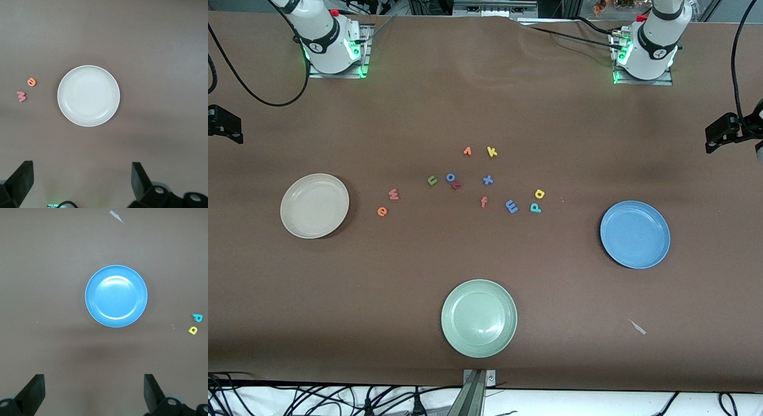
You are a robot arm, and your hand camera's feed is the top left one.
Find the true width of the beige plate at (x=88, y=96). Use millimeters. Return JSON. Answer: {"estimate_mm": 200}
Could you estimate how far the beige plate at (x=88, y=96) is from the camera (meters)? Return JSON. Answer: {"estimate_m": 0.551}
